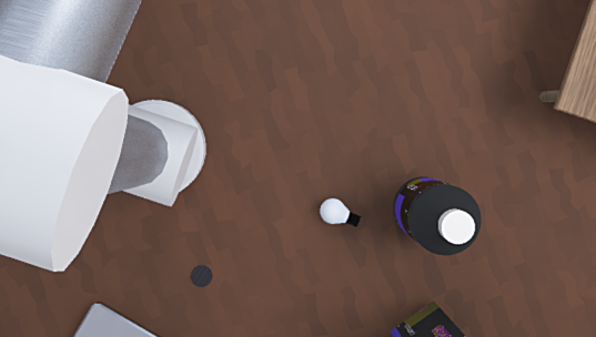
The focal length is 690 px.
Question: Determine the distance from the coin at (x=201, y=276) to the bulb at (x=337, y=213).
A. 82 millimeters B. 167 millimeters
Answer: B

Question: depth from camera for the bottle at (x=437, y=215)
A. 1196 millimeters B. 355 millimeters C. 652 millimeters D. 2197 millimeters
Answer: C

Question: nearer the camera? the surface at (x=19, y=161) or the coin at (x=201, y=276)
A. the surface at (x=19, y=161) B. the coin at (x=201, y=276)
Answer: A

Question: how far away is the bulb at (x=337, y=213) from the camera in this shot
A. 72 millimeters B. 342 millimeters C. 157 millimeters D. 743 millimeters
Answer: D

Question: Depth reading at the surface at (x=478, y=249)?
A. 1305 millimeters B. 780 millimeters C. 278 millimeters D. 466 millimeters
Answer: B

